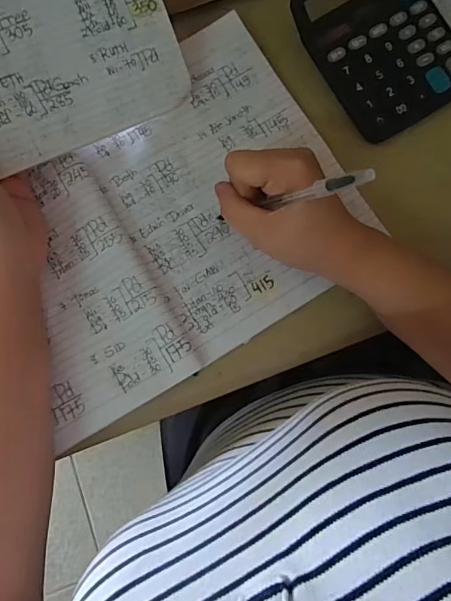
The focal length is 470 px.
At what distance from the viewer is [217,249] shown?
0.378m

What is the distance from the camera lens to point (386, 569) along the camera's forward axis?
0.637 ft

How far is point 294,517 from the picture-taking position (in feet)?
0.751

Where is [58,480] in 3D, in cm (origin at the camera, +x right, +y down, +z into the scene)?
(-35.1, 37.2, 101.5)

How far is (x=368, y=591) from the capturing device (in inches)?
7.59

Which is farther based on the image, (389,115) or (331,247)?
(389,115)

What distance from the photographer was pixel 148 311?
359 mm

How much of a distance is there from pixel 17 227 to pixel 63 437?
159 millimetres

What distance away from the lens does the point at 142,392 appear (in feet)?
1.178

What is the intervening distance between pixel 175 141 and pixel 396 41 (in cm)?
20.6

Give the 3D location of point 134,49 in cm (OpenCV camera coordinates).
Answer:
(-7.3, -20.0, 34.9)

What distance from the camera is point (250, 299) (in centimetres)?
37.4

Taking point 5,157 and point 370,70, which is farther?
point 370,70

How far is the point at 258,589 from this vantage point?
0.212 m

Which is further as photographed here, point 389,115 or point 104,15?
point 389,115

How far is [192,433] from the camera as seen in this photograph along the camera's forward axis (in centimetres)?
52.9

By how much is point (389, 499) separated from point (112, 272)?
0.242 metres

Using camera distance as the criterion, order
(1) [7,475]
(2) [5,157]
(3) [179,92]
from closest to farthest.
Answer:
1. (1) [7,475]
2. (2) [5,157]
3. (3) [179,92]

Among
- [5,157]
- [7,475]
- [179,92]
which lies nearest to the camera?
[7,475]

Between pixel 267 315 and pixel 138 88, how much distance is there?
0.210 metres

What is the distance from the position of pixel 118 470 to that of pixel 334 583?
89.7 centimetres

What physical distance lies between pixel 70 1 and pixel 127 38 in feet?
0.156

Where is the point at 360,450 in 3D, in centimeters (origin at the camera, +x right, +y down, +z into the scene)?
(6.4, 7.1, 23.7)
